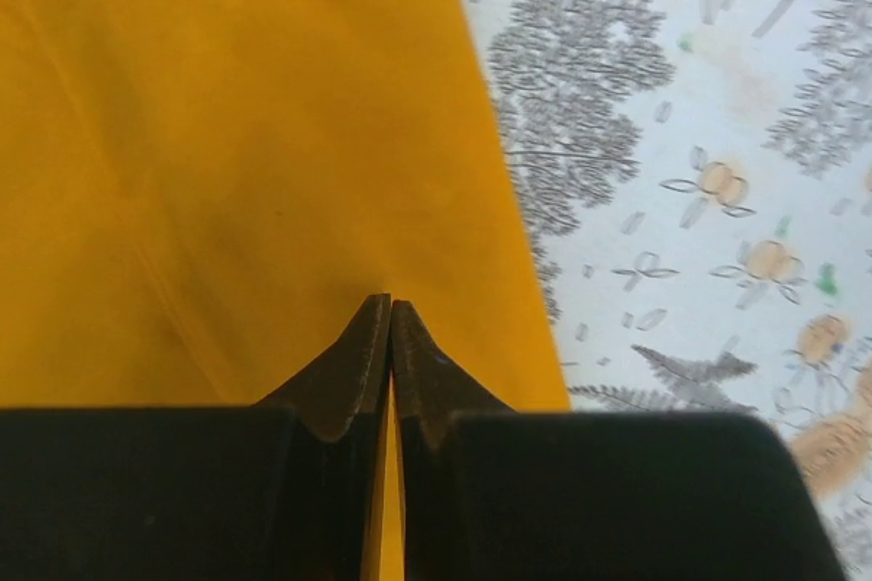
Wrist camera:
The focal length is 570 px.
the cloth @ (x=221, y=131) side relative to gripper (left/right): Left
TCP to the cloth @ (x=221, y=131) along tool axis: 0.027 m
